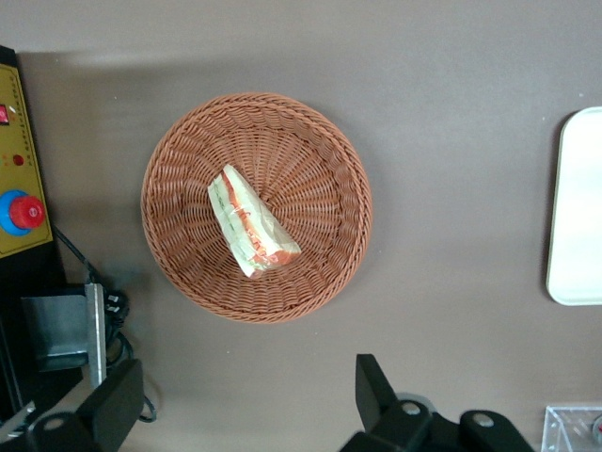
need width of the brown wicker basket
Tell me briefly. Maybe 289 mm.
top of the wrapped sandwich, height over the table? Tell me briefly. It reaches 125 mm.
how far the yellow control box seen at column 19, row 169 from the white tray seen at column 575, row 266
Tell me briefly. That's roughly 756 mm.
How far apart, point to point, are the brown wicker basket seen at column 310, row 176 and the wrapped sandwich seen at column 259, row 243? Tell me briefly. Somewhere around 135 mm.
